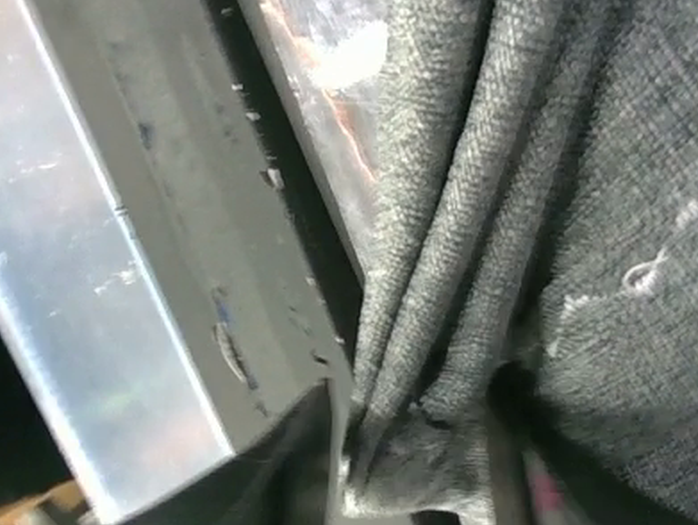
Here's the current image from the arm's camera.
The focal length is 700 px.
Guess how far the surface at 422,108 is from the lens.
About 3.9 inches from the camera.
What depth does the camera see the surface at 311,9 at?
About 6.1 inches.
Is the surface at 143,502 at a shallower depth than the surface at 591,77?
no
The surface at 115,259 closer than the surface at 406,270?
no
